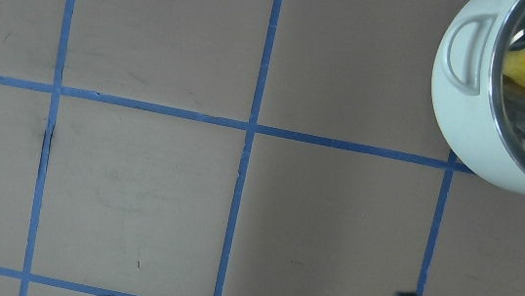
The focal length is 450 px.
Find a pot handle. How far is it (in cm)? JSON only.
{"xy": [469, 87], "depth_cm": 41.4}
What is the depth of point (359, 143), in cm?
53.8
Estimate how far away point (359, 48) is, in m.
0.530
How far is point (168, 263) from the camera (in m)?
0.560
